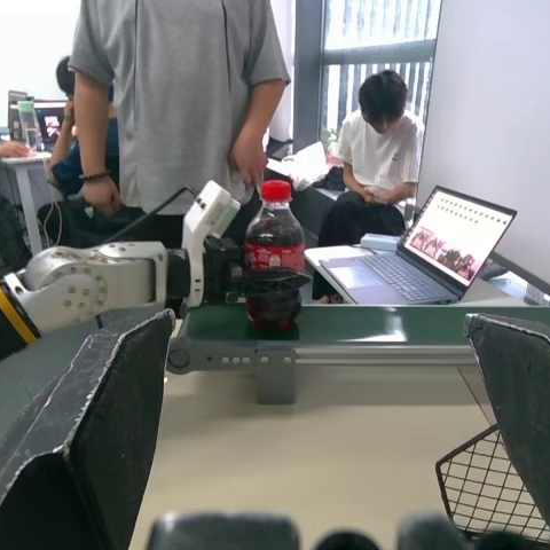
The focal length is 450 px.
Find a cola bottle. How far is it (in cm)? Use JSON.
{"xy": [273, 258], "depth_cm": 45.0}
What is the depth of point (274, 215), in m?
0.45
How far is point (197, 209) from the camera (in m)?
0.46
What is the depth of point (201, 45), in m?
0.96
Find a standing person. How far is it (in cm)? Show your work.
Pixel: (175, 103)
Endpoints: (76, 119), (270, 119)
Apparent size = 270 - 76 = 194 px
Actual size ≈ 44.1 cm
Distance = focal length * actual size / apparent size = 450 * 44.1 / 194 = 102.3 cm
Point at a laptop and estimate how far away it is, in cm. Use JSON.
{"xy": [456, 235], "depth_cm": 107.1}
